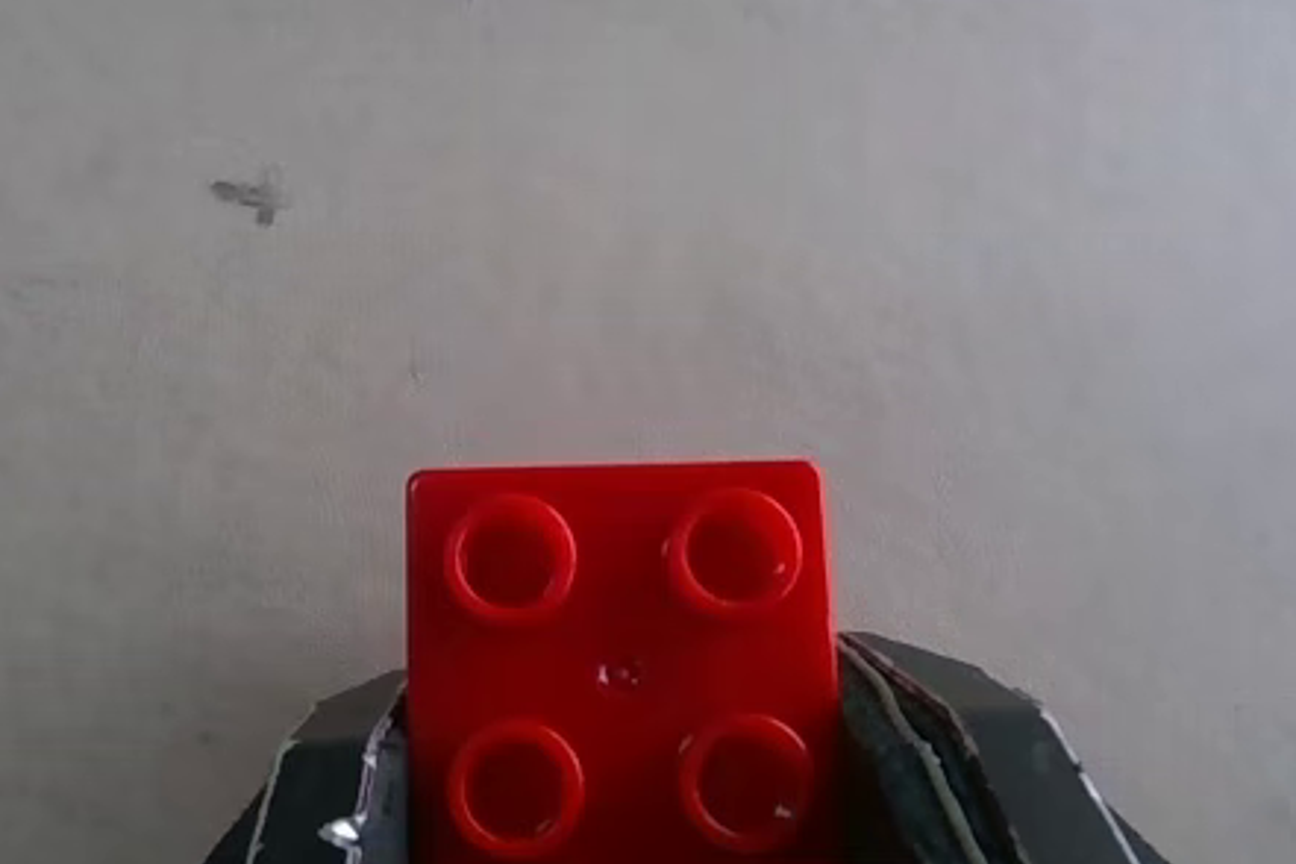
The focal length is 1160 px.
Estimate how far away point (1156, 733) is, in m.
0.139
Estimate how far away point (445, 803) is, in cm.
8.2
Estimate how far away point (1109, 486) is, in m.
0.147
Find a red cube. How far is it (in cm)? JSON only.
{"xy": [627, 724], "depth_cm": 8.3}
